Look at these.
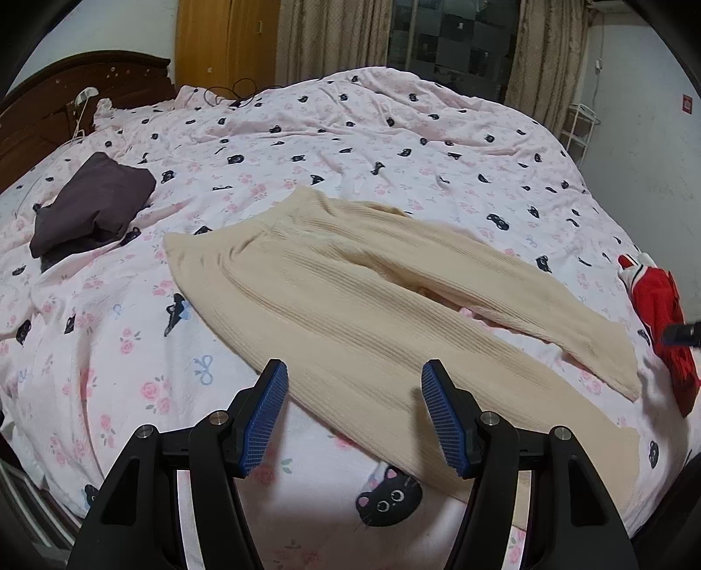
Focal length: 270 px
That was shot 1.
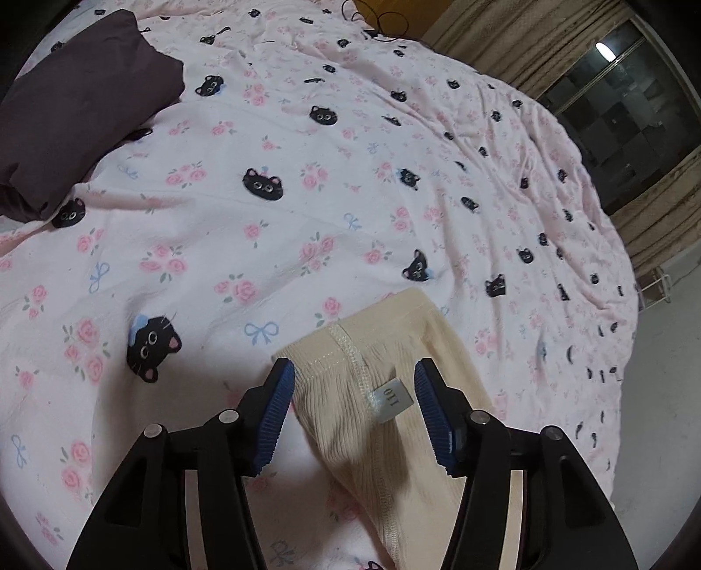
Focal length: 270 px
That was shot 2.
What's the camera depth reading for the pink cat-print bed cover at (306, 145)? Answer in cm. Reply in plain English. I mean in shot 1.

I'd estimate 51.3 cm.

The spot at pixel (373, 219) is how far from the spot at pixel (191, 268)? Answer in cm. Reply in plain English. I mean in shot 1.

Roughly 17.5 cm in a straight line.

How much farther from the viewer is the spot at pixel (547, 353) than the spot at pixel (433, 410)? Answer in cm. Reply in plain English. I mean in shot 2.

It's 18.0 cm farther away.

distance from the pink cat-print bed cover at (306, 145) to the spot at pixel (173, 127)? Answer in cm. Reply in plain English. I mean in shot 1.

Around 47.0 cm, point to point.

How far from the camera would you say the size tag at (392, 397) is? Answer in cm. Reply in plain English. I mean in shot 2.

That's 13.4 cm.

